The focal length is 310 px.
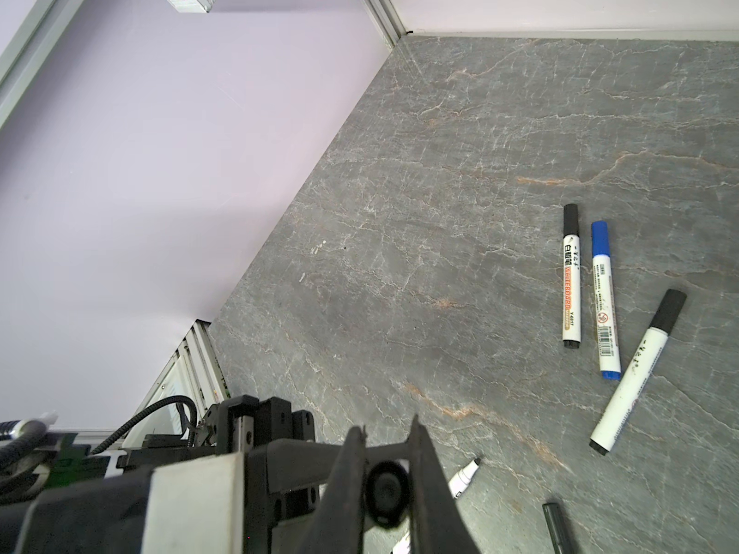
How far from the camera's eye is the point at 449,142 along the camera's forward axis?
1.478 feet

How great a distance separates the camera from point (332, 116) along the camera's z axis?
0.650m

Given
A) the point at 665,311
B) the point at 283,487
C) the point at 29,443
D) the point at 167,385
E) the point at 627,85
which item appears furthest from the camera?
the point at 167,385

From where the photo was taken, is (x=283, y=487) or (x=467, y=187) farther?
(x=467, y=187)

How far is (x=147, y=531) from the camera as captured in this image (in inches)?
3.21

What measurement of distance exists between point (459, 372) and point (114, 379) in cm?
69.6

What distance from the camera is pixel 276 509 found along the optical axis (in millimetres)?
146

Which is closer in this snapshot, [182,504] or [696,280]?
[182,504]

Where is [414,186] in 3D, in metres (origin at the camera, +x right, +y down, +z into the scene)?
(0.069, -0.129, 0.462)

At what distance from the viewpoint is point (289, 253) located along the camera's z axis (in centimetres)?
59.2

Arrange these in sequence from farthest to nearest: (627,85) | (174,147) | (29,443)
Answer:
(174,147)
(627,85)
(29,443)

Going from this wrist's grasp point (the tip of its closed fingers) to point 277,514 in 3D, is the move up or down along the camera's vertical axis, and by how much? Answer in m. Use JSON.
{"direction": "down", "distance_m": 0.053}

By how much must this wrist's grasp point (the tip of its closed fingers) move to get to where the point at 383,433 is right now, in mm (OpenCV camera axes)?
(14, 122, 269)

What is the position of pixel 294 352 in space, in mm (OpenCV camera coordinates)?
(-115, 110, 495)

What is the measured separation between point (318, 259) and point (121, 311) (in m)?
0.394

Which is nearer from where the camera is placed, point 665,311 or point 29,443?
point 29,443

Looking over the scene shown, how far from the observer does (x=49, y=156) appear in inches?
18.13

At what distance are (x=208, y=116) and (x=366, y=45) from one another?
342 millimetres

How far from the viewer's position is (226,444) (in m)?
0.164

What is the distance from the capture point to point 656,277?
260 mm

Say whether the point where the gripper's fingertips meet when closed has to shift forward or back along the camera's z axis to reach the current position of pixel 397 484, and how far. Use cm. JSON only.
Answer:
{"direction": "back", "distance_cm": 2.6}

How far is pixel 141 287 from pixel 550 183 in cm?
69.5

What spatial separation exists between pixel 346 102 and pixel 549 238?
51.2cm

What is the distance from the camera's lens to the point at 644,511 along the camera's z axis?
0.734 feet

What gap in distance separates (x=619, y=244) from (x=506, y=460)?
21.8 cm

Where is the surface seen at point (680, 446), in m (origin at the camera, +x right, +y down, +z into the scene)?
(0.230, 0.118, 0.222)

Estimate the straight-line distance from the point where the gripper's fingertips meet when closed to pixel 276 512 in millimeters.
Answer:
85
